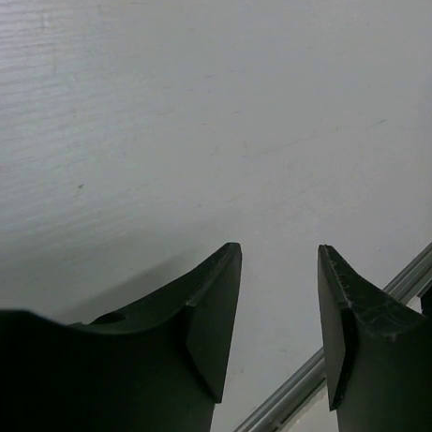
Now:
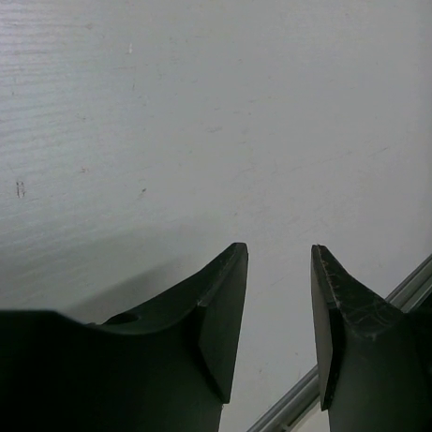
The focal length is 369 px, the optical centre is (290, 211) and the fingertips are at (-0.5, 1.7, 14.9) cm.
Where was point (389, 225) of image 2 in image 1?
[391, 205]
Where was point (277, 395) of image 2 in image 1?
[266, 394]
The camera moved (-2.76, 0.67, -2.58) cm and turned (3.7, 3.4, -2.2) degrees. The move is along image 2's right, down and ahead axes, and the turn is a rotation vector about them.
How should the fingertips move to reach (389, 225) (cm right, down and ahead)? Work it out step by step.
Same point in image 1: (391, 205)
Lens distortion: small
Corrected for the turn = (391, 205) rotated by (-3.7, -3.4, 2.2) degrees = (368, 232)
Disparity in x = 368 − 389 = -21 px
Pixels from centre = 368 − 290 = 78 px
Depth = (focal length × move right − pixels from centre × move ahead) ÷ disparity = (369 × (-2.76) − 78 × (-2.58)) ÷ (-21) = (-1018.44 − (-201.24)) ÷ (-21) = -817.2 ÷ (-21) = 38.9 cm
Right of the camera = (x − centre x) × depth ÷ focal length = (389 − 290) × 38.9 ÷ 369 = 10.4 cm
Down from the camera = (y − centre y) × depth ÷ focal length = (225 − 211) × 38.9 ÷ 369 = 1.5 cm
Offset = (right, down, depth) − fingertips = (10.4, 1.5, 38.9) − (-0.5, 1.7, 14.9) = (10.9, -0.2, 24.0) cm
Between the fingers? no
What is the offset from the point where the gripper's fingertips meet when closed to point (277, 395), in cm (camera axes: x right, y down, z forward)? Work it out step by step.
Same point in image 1: (266, 394)
Lens distortion: small
Corrected for the turn = (266, 394) rotated by (-3.7, -3.4, 2.2) degrees = (235, 424)
Disparity in x = 235 − 277 = -42 px
Pixels from centre = 235 − 290 = -55 px
Depth = (focal length × move right − pixels from centre × move ahead) ÷ disparity = (369 × (-2.76) − (-55) × (-2.58)) ÷ (-42) = (-1018.44 − 141.9) ÷ (-42) = -1160.34 ÷ (-42) = 27.6 cm
Right of the camera = (x − centre x) × depth ÷ focal length = (277 − 290) × 27.6 ÷ 369 = -1.0 cm
Down from the camera = (y − centre y) × depth ÷ focal length = (395 − 211) × 27.6 ÷ 369 = 13.8 cm
Offset = (right, down, depth) − fingertips = (-1.0, 13.8, 27.6) − (-0.5, 1.7, 14.9) = (-0.5, 12.1, 12.7) cm
Between the fingers? no
